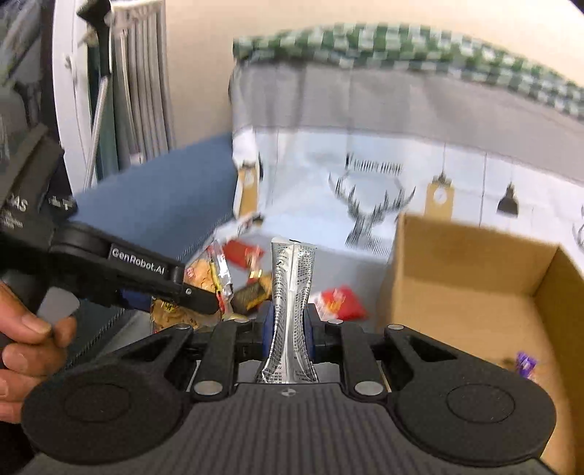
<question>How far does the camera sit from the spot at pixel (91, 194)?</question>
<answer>327 mm, roughly.</answer>
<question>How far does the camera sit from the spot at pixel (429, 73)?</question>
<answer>451 mm, roughly.</answer>
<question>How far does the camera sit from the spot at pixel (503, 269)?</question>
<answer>315 mm, roughly.</answer>
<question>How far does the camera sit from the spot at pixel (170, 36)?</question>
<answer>736 mm, roughly.</answer>
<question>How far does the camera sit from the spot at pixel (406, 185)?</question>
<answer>530 mm, roughly.</answer>
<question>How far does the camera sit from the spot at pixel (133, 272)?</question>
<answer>135 mm, roughly.</answer>
